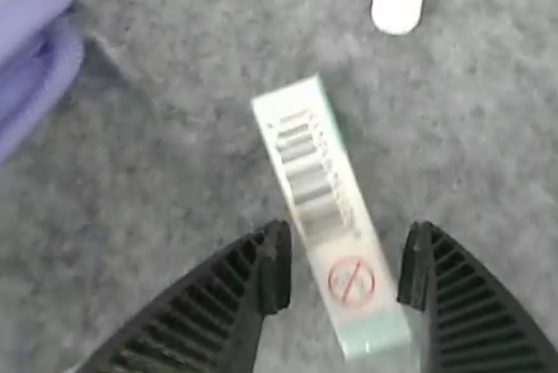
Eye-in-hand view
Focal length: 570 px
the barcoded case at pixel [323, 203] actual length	6cm
